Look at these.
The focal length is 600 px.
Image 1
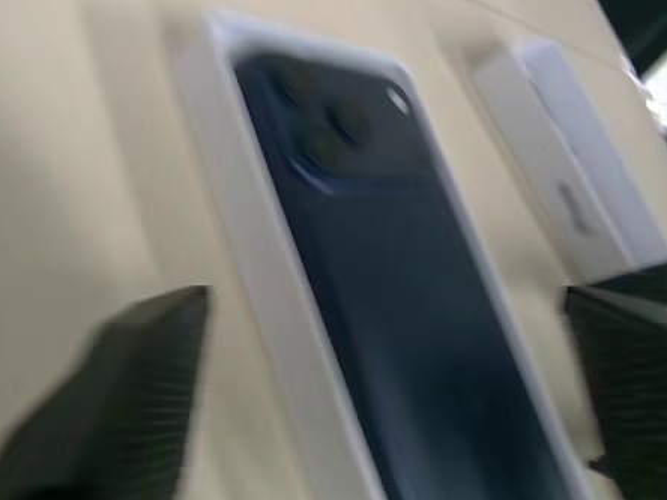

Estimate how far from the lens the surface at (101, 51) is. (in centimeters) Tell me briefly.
About 15.7 cm from the camera.
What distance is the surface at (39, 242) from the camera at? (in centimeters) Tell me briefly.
About 12.3 cm.
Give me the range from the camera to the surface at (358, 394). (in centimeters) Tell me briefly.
13.9 cm from the camera.
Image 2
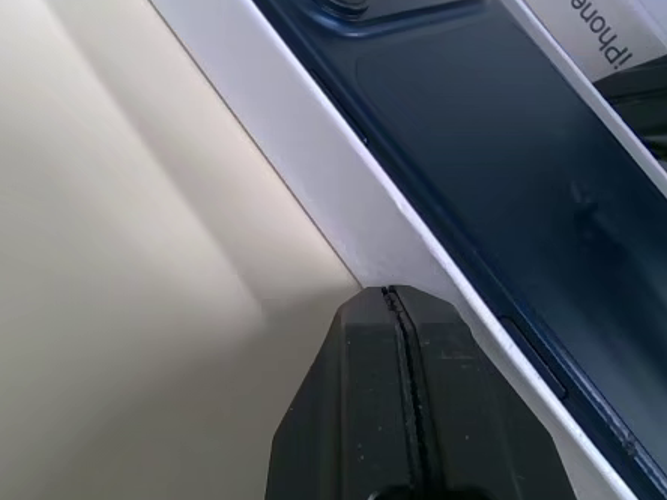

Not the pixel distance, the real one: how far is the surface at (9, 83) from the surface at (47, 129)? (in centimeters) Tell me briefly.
Estimated: 1.1 cm.
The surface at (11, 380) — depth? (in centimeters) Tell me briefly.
Close to 7.8 cm.
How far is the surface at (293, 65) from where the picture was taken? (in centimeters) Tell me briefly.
Looks like 9.7 cm.
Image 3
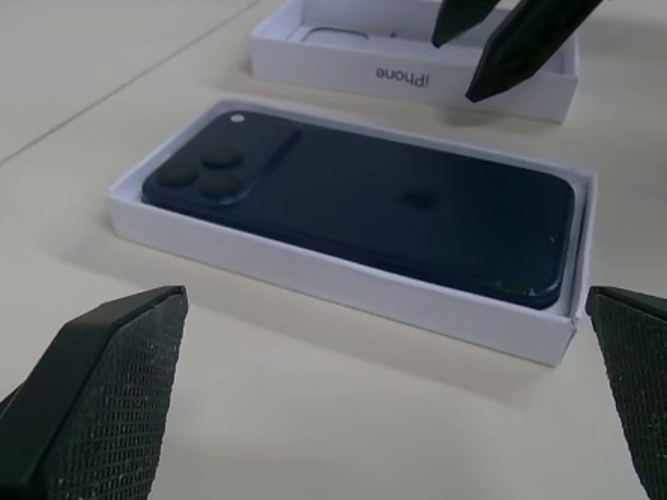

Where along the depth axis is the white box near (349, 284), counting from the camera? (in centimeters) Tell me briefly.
Estimated at 20.4 cm.
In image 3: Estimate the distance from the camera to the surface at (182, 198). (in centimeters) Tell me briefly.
The depth is 22.4 cm.
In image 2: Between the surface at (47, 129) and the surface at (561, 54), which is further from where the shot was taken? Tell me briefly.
The surface at (561, 54) is further away.
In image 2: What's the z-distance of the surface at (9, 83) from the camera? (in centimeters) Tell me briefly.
Estimated at 9.9 cm.
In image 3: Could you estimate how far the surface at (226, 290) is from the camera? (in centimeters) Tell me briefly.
Estimated at 22.3 cm.
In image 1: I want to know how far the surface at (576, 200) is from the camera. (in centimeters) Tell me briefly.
The depth is 33.3 cm.
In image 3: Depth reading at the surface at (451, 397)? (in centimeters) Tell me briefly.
Close to 18.8 cm.
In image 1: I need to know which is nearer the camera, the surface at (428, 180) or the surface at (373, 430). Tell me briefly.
The closer one is the surface at (373, 430).
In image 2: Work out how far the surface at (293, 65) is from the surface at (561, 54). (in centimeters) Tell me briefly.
Roughly 9.0 cm in a straight line.
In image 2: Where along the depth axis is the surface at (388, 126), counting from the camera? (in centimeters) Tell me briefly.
The depth is 10.0 cm.
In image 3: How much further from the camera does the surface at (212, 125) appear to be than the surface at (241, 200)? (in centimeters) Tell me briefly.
Something like 4.1 cm.
